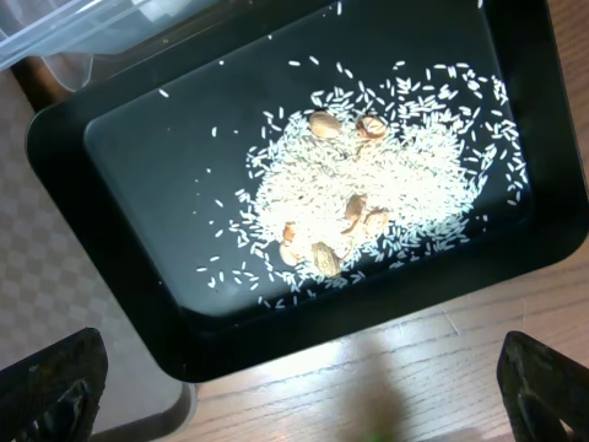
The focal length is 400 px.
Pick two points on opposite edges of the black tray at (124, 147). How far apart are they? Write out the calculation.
Physical size: about 26.9 cm
Edge pixels: (82, 242), (560, 80)
Size in pixels = sqrt((560 - 82)^2 + (242 - 80)^2) = 505 px
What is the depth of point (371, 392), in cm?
30.8
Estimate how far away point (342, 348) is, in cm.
29.6
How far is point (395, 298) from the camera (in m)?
0.25
